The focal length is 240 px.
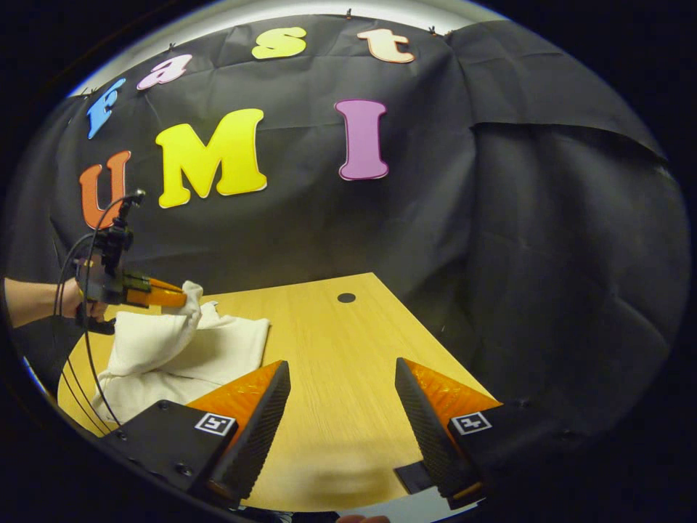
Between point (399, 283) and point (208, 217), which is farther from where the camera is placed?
point (399, 283)

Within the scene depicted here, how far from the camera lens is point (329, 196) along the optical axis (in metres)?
0.67

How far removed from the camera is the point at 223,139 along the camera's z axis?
1.708 ft

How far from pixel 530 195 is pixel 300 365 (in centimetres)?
77.3

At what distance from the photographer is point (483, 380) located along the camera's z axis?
0.65 metres

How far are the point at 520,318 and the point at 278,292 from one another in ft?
2.55

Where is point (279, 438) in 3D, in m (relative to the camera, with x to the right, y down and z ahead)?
(-0.100, 0.296, 0.238)

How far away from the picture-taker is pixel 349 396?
328 mm

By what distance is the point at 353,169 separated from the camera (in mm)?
648

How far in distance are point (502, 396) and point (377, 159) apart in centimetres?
100.3

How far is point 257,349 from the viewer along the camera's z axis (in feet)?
1.47

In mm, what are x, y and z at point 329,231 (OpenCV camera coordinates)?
(-60, -107, 722)

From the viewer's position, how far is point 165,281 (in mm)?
640

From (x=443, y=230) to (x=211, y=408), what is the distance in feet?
2.67

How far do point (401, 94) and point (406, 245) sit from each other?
608 mm

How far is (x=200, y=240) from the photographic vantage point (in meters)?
0.63

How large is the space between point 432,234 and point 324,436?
28.54 inches

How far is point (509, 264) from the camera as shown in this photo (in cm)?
59.9

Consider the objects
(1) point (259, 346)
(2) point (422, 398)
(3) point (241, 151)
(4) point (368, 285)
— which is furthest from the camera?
(4) point (368, 285)

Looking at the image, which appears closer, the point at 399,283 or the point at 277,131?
the point at 277,131

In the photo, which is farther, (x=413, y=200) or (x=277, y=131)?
(x=413, y=200)

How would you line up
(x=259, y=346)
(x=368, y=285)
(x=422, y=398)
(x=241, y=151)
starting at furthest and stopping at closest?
(x=368, y=285), (x=241, y=151), (x=259, y=346), (x=422, y=398)

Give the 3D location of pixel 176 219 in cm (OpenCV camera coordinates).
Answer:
(-54.1, -15.6, 57.7)
